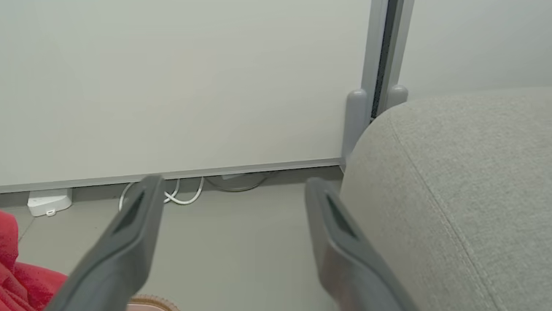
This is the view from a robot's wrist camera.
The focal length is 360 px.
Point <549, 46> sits 70.6 centimetres from the camera.
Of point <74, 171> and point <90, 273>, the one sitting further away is point <74, 171>.
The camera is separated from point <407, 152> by 37.8 centimetres.
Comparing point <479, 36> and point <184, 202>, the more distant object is point <184, 202>.
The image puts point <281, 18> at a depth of 62.0 centimetres.
